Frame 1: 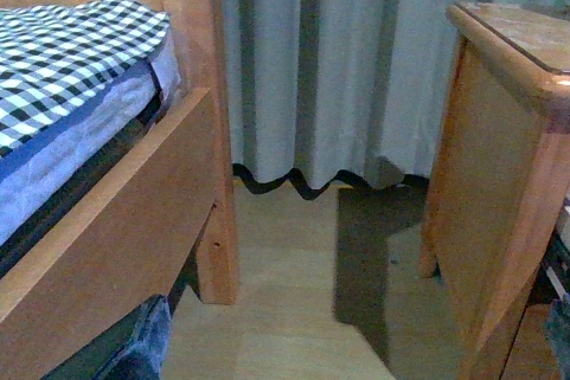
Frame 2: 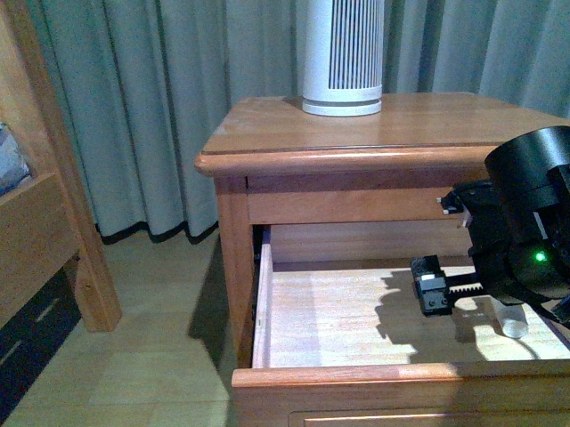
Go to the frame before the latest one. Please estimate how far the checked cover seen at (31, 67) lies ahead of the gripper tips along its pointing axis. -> 273 millimetres
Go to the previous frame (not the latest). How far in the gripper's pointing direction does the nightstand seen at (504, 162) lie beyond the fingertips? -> 362 millimetres
